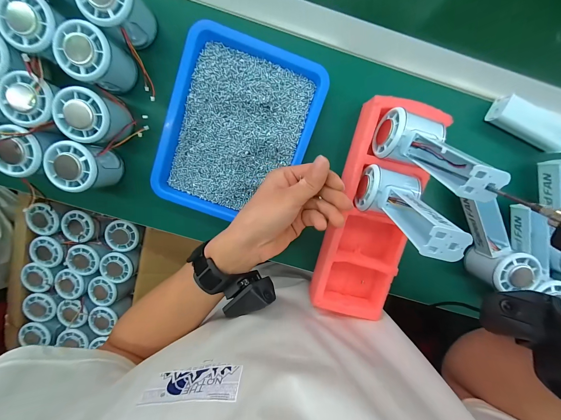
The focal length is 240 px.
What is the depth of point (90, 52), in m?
0.25
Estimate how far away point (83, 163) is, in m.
0.26
